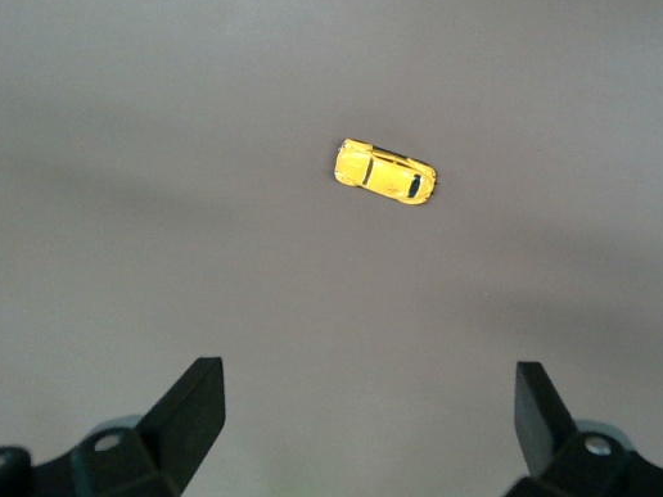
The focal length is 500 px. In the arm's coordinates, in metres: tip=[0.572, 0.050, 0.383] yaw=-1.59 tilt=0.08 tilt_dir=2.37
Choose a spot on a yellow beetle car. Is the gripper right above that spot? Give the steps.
Yellow beetle car: at (391, 175)
Where the gripper would land: (411, 189)
Offset right in the picture ≈ -0.020 m
Offset up in the picture ≈ 0.015 m
Picture right, in the arm's axes = (cos(yaw), sin(yaw)) = (cos(-1.59), sin(-1.59)) = (-0.019, -1.000)
Picture up, in the arm's axes = (-sin(yaw), cos(yaw)) = (1.000, -0.019)
Move = offset right × picture right + offset up × picture up = -0.020 × (-0.019, -1.000) + 0.015 × (1.000, -0.019) = (0.015, 0.020) m
New position = tip + move = (0.572, 0.050) + (0.015, 0.020) = (0.587, 0.070) m
Length of the move = √(0.015² + 0.020²) = 0.025 m
Lined up (within 0.02 m)? 0.025 ≥ 0.02, so no
